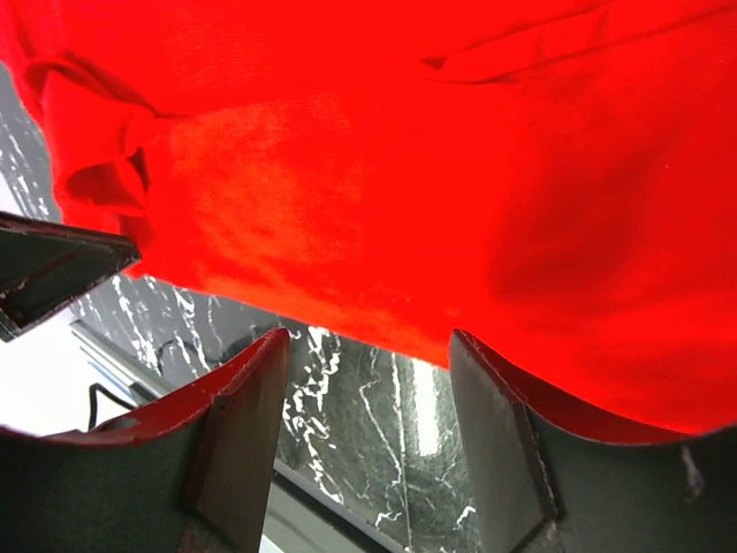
How do the surface at (697, 116) and the surface at (76, 83) compare, which is closer to the camera? Use a full sentence.
Depth-wise, of the surface at (697, 116) and the surface at (76, 83), the nearer is the surface at (697, 116).
How do the surface at (23, 260) and the surface at (706, 229) compare, which is closer to the camera? Use a full sentence.
Depth-wise, of the surface at (23, 260) and the surface at (706, 229), the nearer is the surface at (706, 229).
How do the surface at (476, 434) and the surface at (229, 501) compare, which is closer to the camera? Use a full sentence.
Depth-wise, of the surface at (476, 434) and the surface at (229, 501), the nearer is the surface at (229, 501).
What's the depth of the surface at (203, 501) in this frame? Use a full sentence.
The z-distance from the camera to the surface at (203, 501) is 7 centimeters.
How far off is the surface at (697, 116) from the surface at (476, 434)? Use a full sentence.
The distance separating the surface at (476, 434) and the surface at (697, 116) is roughly 9 centimeters.
